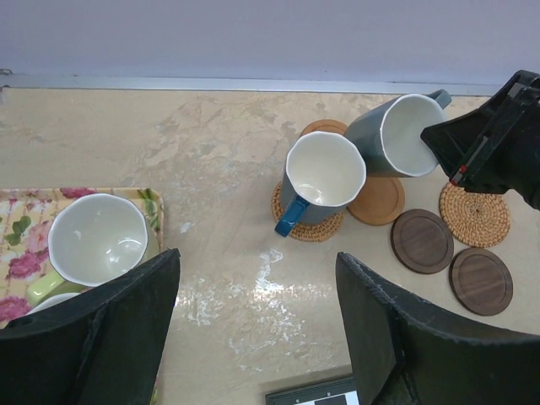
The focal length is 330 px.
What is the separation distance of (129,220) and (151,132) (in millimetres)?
182

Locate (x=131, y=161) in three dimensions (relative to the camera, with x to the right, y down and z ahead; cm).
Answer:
(-19.2, -5.8, 43.5)

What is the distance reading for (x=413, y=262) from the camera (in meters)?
0.43

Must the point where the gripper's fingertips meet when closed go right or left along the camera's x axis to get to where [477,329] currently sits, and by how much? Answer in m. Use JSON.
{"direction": "right", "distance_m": 0.050}

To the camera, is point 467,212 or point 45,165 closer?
point 45,165

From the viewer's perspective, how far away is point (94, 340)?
77 millimetres

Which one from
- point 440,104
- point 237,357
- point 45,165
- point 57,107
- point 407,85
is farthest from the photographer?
point 407,85

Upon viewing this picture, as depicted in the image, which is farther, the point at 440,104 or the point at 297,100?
the point at 297,100

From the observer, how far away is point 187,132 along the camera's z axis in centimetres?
45.8

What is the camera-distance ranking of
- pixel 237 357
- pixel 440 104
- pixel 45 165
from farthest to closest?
pixel 45 165
pixel 237 357
pixel 440 104

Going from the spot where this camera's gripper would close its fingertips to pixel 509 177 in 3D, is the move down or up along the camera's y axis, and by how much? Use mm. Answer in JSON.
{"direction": "up", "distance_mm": 46}

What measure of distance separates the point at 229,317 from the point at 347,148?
0.24 m

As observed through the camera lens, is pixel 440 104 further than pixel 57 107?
No

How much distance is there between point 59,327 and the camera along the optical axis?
6.7 cm

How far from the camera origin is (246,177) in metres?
0.45

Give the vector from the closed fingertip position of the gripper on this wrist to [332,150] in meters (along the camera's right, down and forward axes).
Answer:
(0.070, -0.084, 0.209)

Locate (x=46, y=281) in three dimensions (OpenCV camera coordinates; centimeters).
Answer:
(-19.6, 6.5, 27.9)

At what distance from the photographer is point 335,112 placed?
501 millimetres

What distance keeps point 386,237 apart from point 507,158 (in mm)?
209

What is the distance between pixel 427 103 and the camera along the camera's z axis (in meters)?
0.34

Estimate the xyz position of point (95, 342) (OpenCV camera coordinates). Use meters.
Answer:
(-0.043, 0.032, 0.077)

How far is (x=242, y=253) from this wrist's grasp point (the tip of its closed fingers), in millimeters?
271

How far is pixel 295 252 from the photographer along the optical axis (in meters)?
0.42

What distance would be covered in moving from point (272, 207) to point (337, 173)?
11.1cm

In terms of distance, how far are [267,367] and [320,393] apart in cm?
6.4

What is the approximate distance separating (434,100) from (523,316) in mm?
322

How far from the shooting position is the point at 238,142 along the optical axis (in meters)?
0.46
